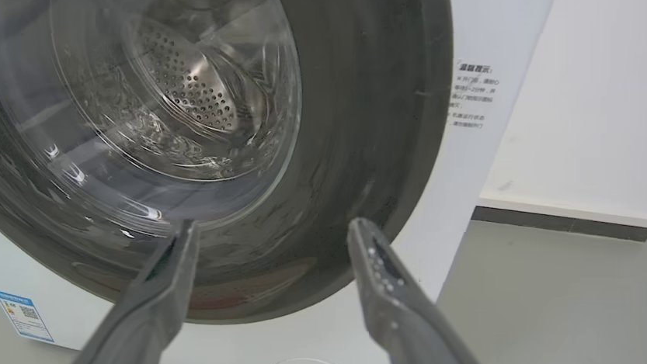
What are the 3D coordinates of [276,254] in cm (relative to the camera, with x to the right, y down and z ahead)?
(-4.3, 6.6, 33.9)

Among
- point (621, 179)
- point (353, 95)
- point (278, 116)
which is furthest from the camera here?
point (621, 179)

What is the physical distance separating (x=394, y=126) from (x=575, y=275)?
0.84 m

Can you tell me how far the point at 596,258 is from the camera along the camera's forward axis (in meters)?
0.94

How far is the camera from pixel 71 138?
1.245 feet

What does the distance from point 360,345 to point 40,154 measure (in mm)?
420

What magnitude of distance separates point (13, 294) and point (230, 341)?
1.118 feet

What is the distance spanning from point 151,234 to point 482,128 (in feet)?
1.04

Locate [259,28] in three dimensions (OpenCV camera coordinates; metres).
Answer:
(-0.051, -0.122, 0.306)

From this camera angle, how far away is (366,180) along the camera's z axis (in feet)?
0.92

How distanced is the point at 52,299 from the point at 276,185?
0.41 m

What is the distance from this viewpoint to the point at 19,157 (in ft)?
1.16

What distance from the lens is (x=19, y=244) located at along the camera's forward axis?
1.244ft

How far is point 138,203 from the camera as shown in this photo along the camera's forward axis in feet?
1.28

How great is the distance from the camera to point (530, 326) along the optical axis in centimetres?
75.3

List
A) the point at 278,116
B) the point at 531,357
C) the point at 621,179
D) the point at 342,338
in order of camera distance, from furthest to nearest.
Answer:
the point at 621,179
the point at 531,357
the point at 342,338
the point at 278,116

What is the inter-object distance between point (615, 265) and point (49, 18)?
1.15 meters

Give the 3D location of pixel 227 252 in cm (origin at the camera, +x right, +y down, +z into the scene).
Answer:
(-9.4, 6.9, 36.0)

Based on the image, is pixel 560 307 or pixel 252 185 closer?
pixel 252 185

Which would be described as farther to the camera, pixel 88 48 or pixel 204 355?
pixel 204 355

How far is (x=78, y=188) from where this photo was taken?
379mm

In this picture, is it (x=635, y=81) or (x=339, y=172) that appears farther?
(x=635, y=81)

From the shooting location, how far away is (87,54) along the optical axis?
35.7 centimetres
